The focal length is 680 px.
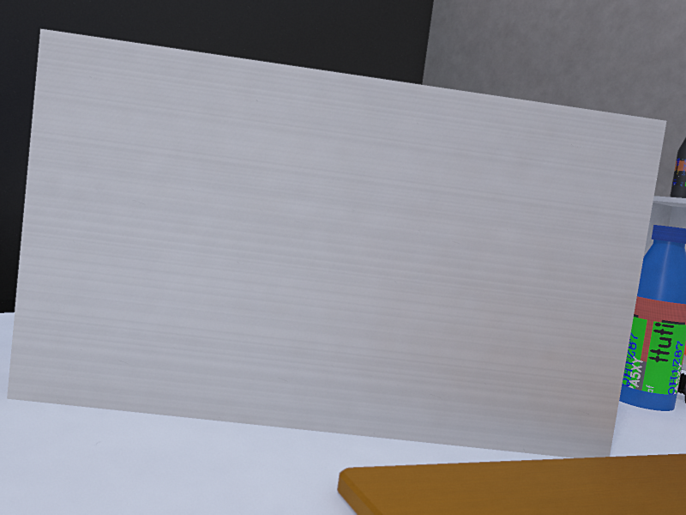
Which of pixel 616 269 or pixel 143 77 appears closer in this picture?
pixel 143 77

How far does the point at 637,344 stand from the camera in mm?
595

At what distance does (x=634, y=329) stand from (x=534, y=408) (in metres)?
0.215

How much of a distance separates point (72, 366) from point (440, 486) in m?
0.230

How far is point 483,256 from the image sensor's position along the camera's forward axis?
42.3cm

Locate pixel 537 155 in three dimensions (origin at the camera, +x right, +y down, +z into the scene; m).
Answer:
(0.120, -0.063, 0.419)

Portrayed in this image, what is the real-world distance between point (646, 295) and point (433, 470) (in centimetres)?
33.0

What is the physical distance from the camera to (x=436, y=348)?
426mm

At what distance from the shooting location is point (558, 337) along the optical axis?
431 millimetres

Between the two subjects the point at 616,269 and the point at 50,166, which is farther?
the point at 616,269

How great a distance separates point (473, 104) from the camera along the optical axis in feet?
1.356

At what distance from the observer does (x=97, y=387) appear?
414 millimetres

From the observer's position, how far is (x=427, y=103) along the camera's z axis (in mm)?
411

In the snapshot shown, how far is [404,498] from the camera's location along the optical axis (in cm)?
31.6

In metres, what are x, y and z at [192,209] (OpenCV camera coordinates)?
(-0.090, -0.029, 0.408)

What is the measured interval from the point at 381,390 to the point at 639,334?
0.289 metres

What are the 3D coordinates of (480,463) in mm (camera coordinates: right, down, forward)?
(76, 113, 375)

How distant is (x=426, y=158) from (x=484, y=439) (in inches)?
7.15

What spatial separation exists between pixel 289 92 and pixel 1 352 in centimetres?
29.7

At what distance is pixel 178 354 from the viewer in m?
0.416
